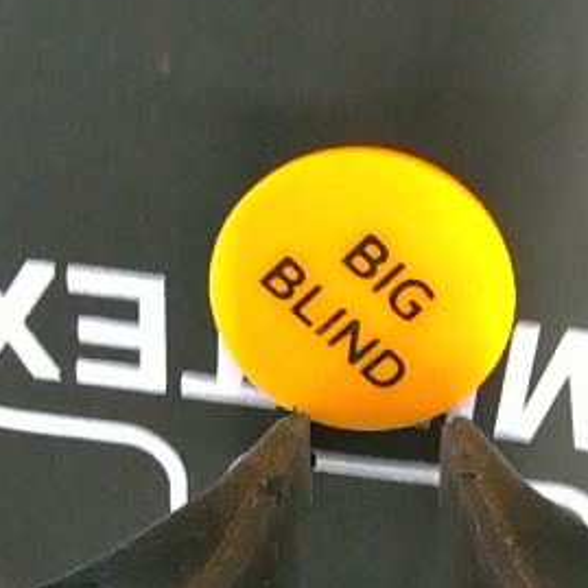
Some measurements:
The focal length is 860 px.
- I'm about to grab the yellow BIG BLIND button at pixel (363, 283). How wide is it? No need to be exact.
- 4 centimetres
- Report the depth value at the yellow BIG BLIND button at pixel (363, 283). No need to be exact.
- 12 centimetres
